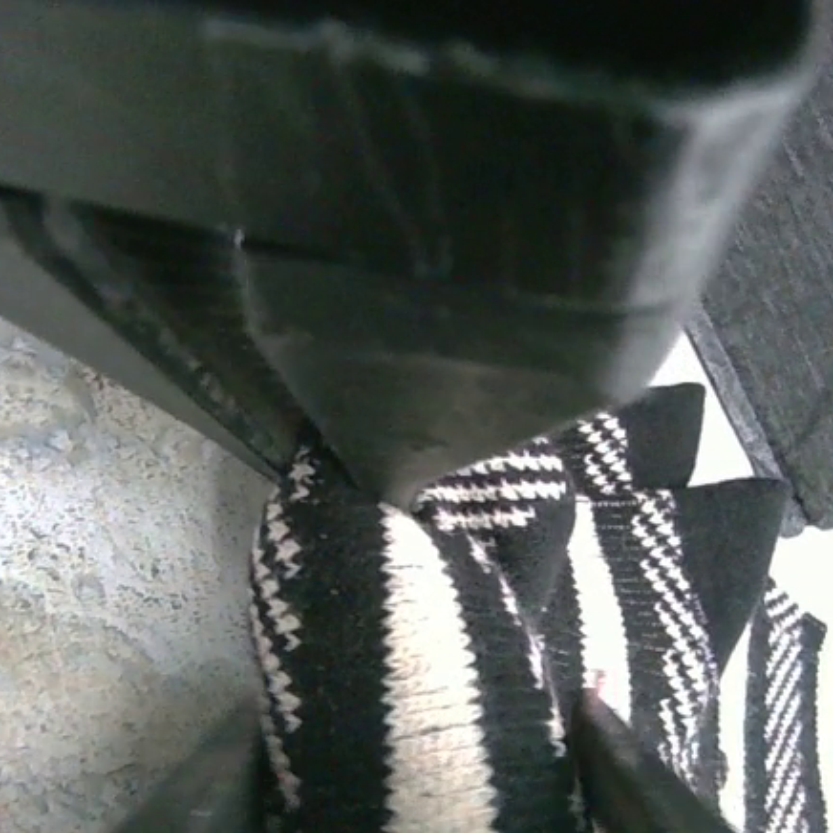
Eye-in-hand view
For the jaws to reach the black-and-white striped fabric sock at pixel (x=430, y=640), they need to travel zero centimetres right, two centimetres up and one centimetre back.
